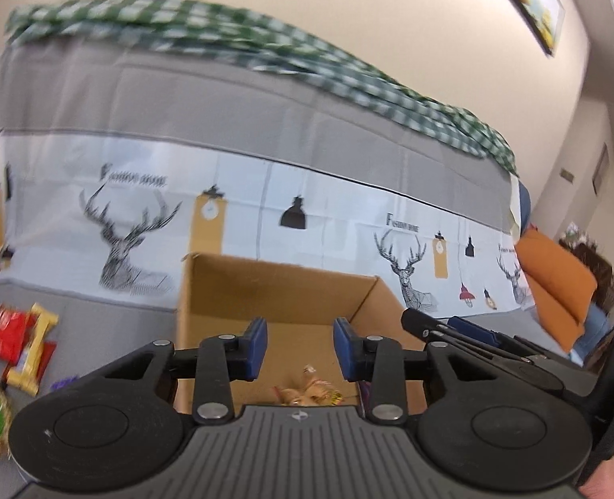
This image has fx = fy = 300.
Distance of the open cardboard box at (278, 301) from camera < 9.5 inches? -> Nope
Compute the depth of pixel (503, 385) in camera coordinates. -> 2.4 inches
Tell me the distance from the camera to pixel (139, 453). -> 1.6 inches
From this vantage point, how far off is pixel (64, 181)? -> 15.0 inches
From the camera's viewpoint, is pixel (205, 467) closer in than pixel (362, 302)? -> Yep
At what distance from the camera does pixel (398, 448) appear? -> 1.9 inches
